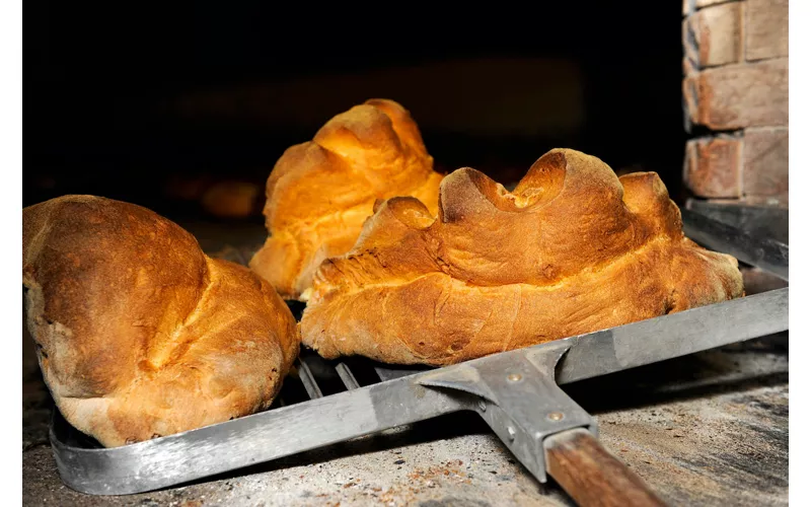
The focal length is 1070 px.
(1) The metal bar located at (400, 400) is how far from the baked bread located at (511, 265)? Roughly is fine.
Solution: 13cm
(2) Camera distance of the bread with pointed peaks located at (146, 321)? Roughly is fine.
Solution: 76cm
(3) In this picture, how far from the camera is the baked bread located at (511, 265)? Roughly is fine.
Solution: 78cm
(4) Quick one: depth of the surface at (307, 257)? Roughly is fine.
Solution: 99cm
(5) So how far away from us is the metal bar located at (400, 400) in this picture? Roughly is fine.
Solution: 75cm
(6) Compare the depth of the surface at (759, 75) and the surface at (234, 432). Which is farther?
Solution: the surface at (759, 75)
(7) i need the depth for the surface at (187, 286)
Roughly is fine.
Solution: 79cm
